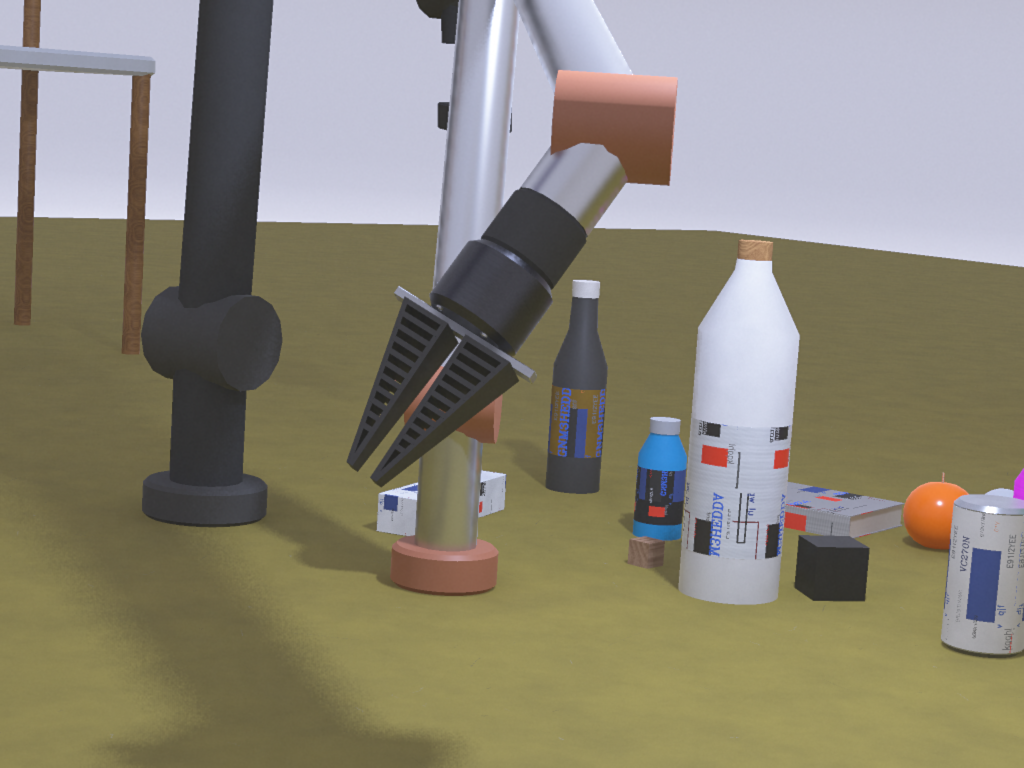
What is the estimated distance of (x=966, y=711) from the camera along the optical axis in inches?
57.31

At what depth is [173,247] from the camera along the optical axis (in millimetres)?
5401

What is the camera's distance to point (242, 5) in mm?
1882

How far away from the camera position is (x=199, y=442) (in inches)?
75.74

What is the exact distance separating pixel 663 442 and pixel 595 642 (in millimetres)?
434

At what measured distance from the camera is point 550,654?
1538 mm

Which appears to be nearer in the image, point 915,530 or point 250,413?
point 915,530

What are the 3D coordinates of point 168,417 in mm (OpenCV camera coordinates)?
(-435, 42, 2550)

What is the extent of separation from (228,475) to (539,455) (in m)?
0.590

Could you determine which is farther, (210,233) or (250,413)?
(250,413)

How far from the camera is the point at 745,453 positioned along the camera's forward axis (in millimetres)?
1722

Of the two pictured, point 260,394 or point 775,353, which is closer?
point 775,353

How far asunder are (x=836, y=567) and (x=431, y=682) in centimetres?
47.8

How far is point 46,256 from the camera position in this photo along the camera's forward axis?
15.924ft

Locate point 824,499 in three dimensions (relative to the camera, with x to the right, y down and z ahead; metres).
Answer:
(0.331, 0.122, 2.131)

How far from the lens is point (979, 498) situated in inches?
64.32

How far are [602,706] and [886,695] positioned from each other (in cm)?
22.5

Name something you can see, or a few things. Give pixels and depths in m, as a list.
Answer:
- bottle (660,482): 1.980 m
